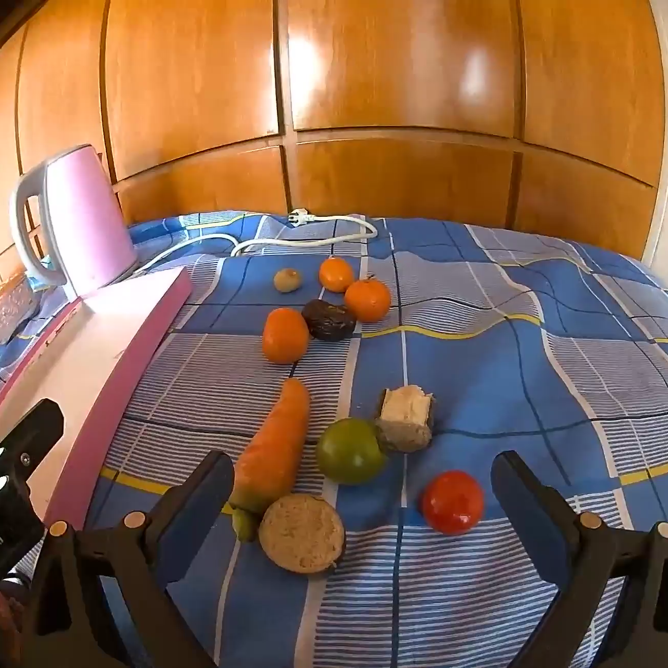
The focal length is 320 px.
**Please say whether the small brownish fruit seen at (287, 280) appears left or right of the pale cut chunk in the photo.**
left

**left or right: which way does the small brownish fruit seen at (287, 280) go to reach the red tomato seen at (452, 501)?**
right

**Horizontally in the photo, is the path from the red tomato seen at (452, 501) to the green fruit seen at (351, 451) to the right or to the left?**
left

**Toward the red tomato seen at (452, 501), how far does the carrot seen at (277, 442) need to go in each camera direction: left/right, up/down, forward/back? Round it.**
right 3 inches, down 1 inch and back 1 inch

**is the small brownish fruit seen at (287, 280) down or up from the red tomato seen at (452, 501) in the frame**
up

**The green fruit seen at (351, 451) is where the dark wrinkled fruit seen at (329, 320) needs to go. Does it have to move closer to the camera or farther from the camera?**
closer

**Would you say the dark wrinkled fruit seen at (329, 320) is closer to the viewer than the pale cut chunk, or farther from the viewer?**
farther

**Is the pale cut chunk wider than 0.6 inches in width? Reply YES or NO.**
YES

